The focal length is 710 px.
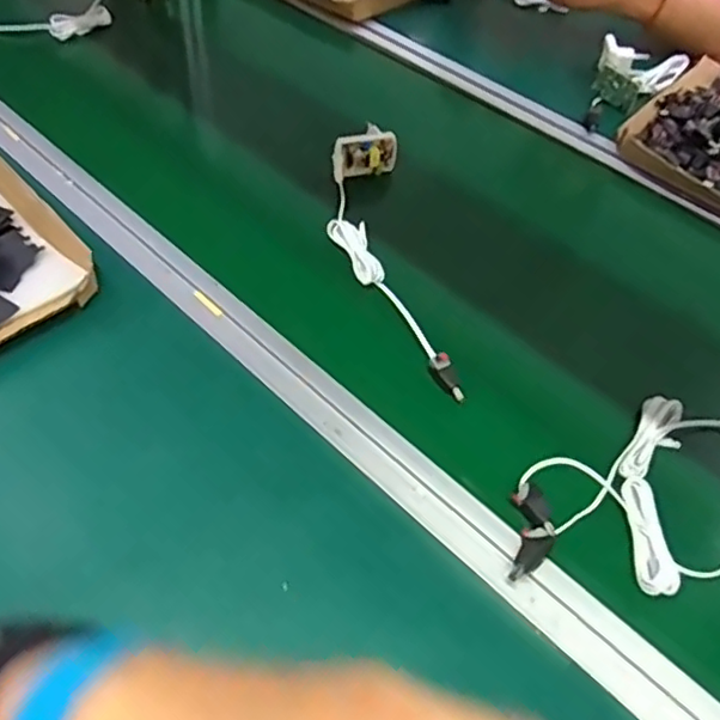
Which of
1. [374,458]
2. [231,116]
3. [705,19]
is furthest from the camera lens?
[231,116]

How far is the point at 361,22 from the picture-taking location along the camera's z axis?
916 mm

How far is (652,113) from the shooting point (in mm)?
789

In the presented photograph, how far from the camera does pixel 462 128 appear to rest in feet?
3.276

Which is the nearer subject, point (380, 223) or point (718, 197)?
point (718, 197)

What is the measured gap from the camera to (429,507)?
468 mm

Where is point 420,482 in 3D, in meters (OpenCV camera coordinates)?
(0.041, 0.083, 0.483)

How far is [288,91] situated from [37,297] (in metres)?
0.621

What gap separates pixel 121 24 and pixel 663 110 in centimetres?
68.4

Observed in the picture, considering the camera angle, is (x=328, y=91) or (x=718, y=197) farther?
(x=328, y=91)

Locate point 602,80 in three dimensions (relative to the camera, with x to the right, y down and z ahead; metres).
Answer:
(0.280, -0.323, 0.819)

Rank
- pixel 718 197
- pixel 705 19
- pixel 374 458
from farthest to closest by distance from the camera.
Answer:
pixel 705 19
pixel 718 197
pixel 374 458

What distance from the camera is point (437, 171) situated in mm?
1035

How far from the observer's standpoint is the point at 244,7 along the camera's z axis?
1034mm

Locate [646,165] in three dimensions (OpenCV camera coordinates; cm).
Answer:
(29.5, -20.0, 73.0)

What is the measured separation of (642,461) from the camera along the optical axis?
0.488 m

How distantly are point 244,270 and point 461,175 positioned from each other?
0.342 metres

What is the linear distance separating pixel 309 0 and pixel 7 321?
25.91 inches

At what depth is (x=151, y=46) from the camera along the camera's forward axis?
0.984 m

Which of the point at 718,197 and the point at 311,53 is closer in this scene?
the point at 718,197

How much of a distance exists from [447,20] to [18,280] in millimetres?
726

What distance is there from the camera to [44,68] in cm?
85.3

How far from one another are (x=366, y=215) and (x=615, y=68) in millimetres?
399
